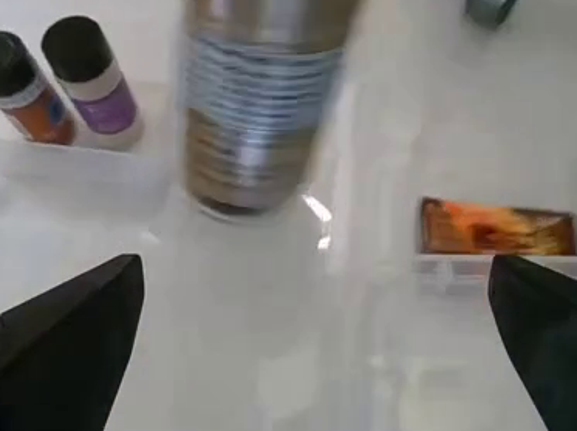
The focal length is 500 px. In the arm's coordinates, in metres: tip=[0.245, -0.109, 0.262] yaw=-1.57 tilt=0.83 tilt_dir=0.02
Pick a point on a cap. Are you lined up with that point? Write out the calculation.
Cap: at (75, 42)
Going straight down, the gripper lands at: (301, 400)
Gap right in the picture ≈ -0.155 m
Gap up in the picture ≈ 0.222 m
Picture right, in the arm's axes = (cos(yaw), sin(yaw)) = (cos(-1.57), sin(-1.57)) = (0.001, -1.000)
Picture up, in the arm's axes = (-sin(yaw), cos(yaw)) = (1.000, 0.001)
Move = gap right × picture right + gap up × picture up = -0.155 × (0.001, -1.000) + 0.222 × (1.000, 0.001) = (0.222, 0.155) m
Target = tip + move = (0.245, -0.109) + (0.222, 0.155) = (0.467, 0.046) m
Length of the move = √(0.222² + 0.155²) = 0.271 m
Lined up (within 0.02 m)? 0.271 ≥ 0.02, so no
